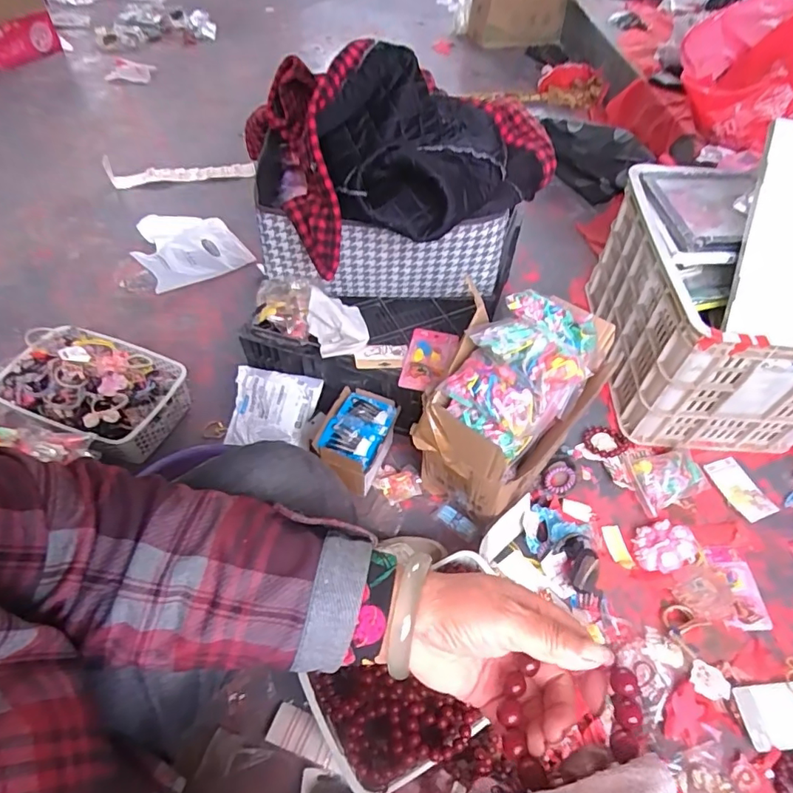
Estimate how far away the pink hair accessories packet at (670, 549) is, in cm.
84.5
